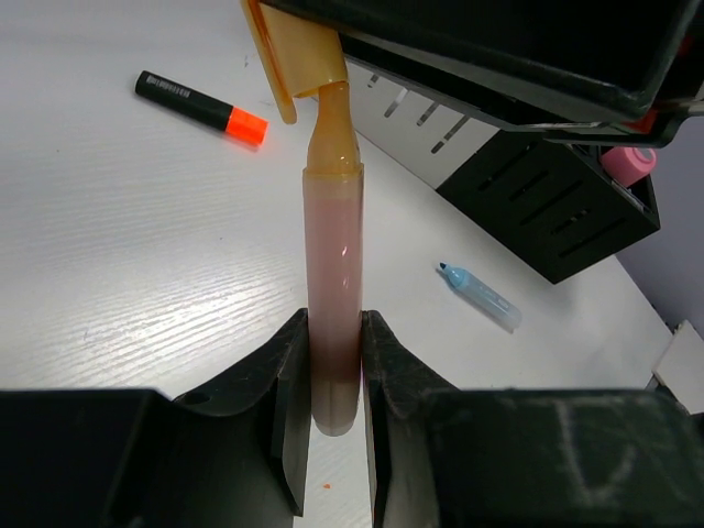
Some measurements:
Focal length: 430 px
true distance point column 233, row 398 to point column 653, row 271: 76.9 centimetres
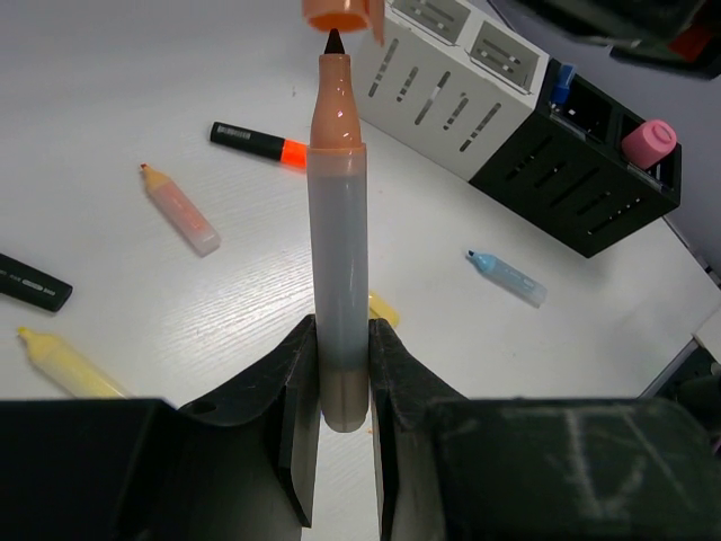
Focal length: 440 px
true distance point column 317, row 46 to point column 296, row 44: 2.7 centimetres
